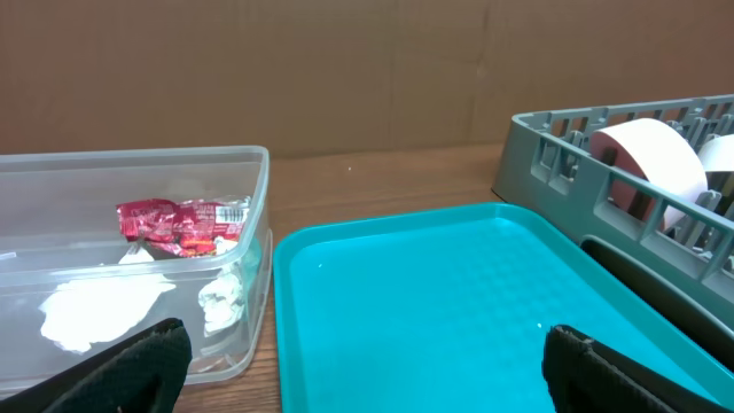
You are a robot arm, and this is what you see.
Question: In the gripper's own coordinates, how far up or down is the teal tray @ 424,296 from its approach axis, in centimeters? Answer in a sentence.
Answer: The up/down move of the end effector in its own frame that lines it up with the teal tray @ 424,296 is 14.8 cm down.

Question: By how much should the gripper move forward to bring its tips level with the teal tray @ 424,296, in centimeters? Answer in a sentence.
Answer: The remaining forward travel before the fingers are even with the teal tray @ 424,296 is 19.7 cm.

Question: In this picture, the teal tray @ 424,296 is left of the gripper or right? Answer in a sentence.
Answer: From the hand's current position, the teal tray @ 424,296 is to the right.

